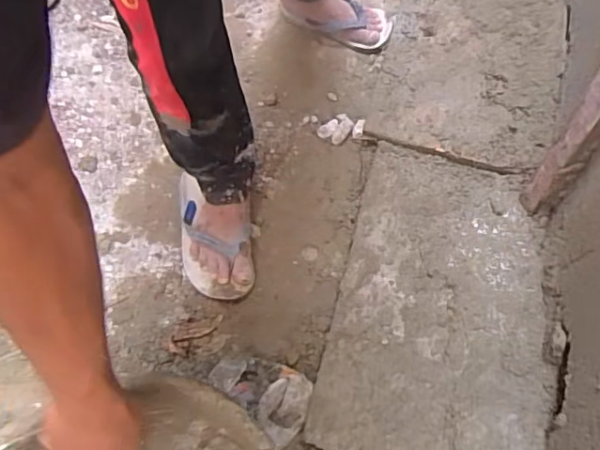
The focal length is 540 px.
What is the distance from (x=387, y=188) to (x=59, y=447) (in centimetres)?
62.4

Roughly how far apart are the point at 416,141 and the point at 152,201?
1.584 feet

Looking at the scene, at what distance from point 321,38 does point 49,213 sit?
0.927m

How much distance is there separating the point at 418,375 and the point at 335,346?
126mm

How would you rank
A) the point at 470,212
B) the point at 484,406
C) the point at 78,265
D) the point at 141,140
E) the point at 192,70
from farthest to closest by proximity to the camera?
the point at 141,140 → the point at 470,212 → the point at 484,406 → the point at 192,70 → the point at 78,265

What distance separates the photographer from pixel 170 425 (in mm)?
681

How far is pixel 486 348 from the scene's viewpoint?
770 millimetres

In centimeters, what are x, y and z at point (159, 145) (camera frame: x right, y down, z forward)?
(-26.5, -15.1, 103.2)

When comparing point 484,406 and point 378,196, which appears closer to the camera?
point 484,406

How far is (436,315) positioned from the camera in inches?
32.43

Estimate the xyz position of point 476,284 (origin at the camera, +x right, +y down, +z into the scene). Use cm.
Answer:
(27.3, 9.1, 83.1)

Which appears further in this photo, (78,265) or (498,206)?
(498,206)

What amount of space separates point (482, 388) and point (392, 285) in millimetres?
198

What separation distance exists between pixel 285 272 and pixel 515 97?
535mm

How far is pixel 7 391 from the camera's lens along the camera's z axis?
802 mm

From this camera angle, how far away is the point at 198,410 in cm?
68.3

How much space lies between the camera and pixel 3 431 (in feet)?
2.539

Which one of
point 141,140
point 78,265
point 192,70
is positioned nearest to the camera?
point 78,265

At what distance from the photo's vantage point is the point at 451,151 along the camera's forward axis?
94.1 cm

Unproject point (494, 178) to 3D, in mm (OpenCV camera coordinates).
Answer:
(340, -82, 936)

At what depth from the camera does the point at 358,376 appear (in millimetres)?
780

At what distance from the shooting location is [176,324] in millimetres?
864
